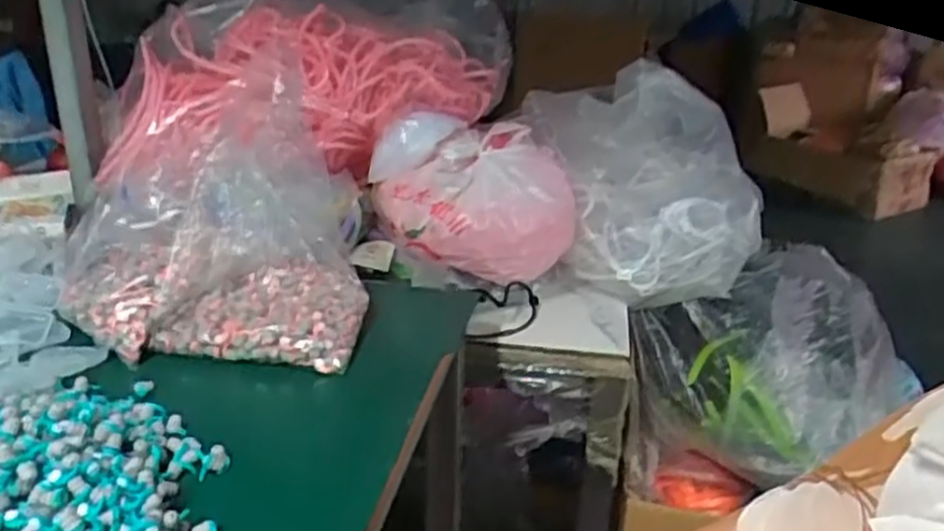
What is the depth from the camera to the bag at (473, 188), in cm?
92.7
